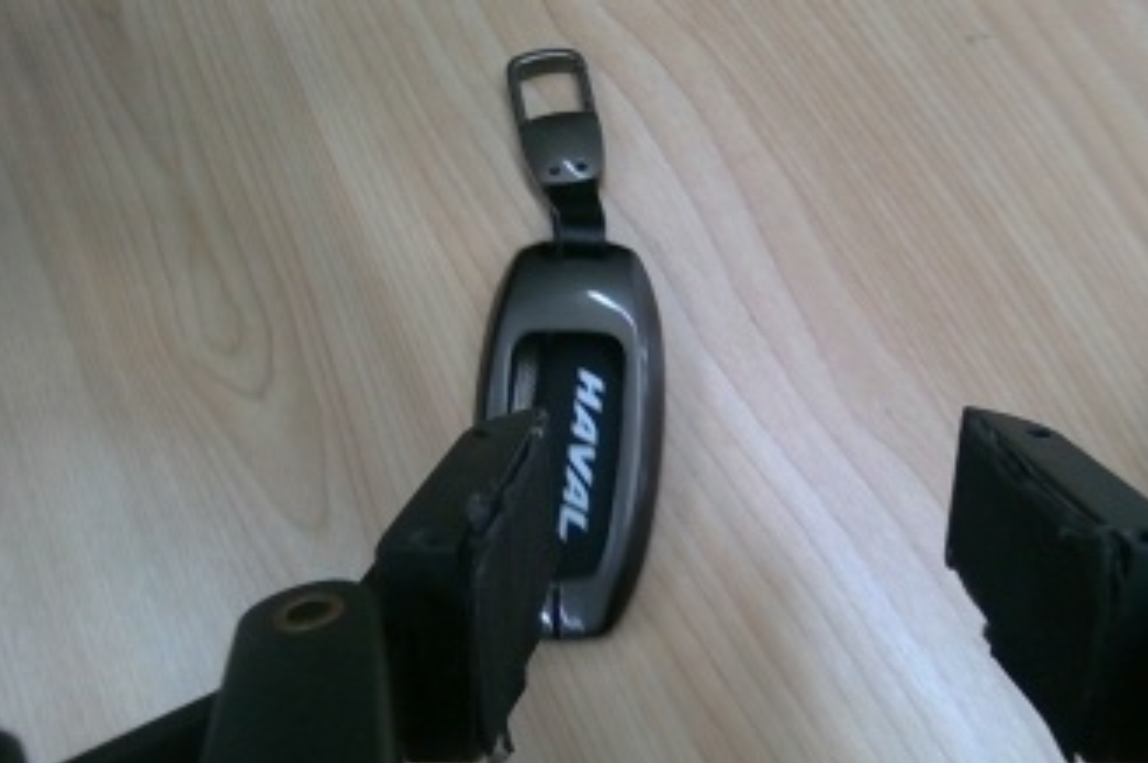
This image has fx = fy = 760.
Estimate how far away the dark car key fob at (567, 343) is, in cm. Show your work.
Physical size ≈ 3.7 cm
Opposite edges: (488, 343), (659, 343)
Size in pixels = 659 − 488 = 171 px
Depth = focal length × physical size / size in pixels = 760 × 3.7 / 171 = 16.4 cm
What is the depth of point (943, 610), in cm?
17.2
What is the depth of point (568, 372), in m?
0.170
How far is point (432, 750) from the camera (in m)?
0.070
